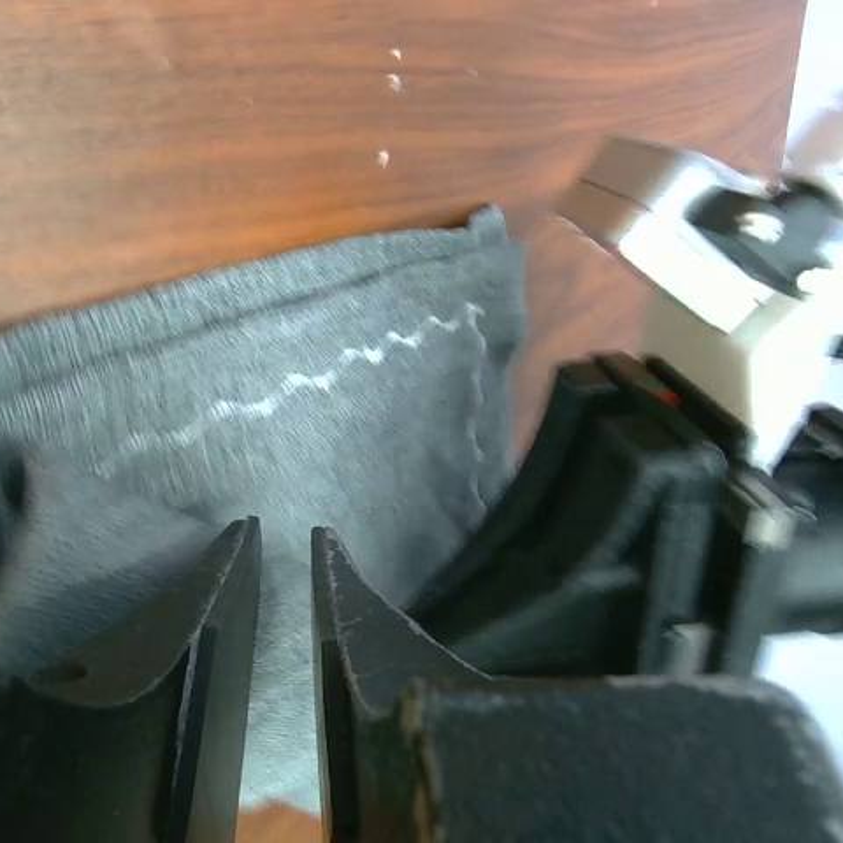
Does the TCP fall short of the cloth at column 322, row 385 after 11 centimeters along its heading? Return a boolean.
False

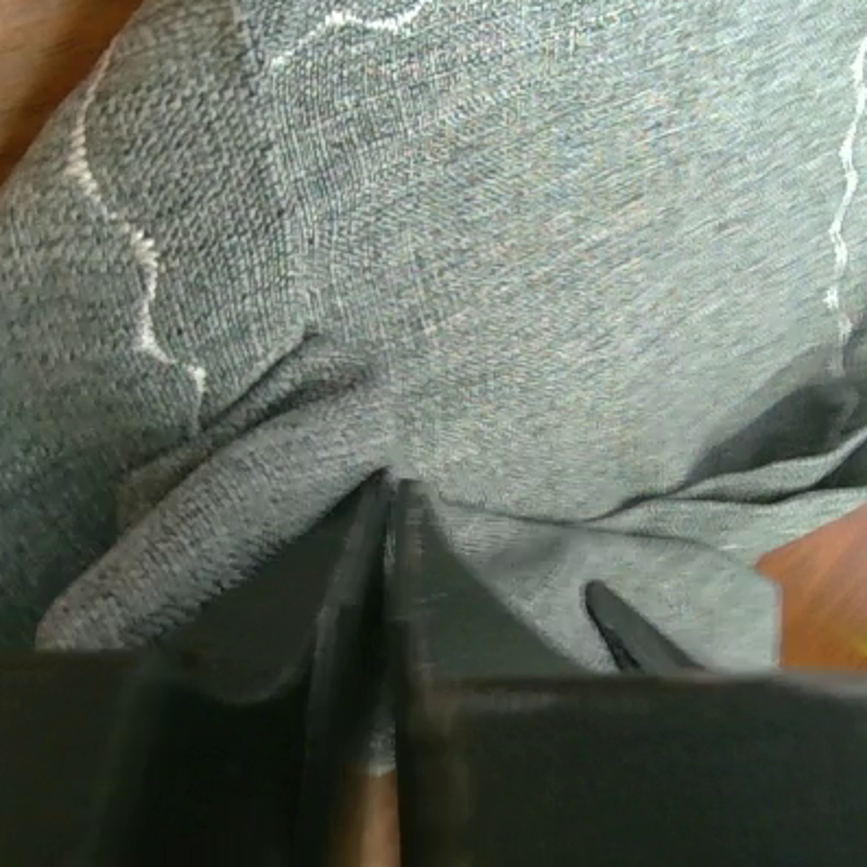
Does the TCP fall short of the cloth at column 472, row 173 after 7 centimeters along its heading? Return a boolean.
False

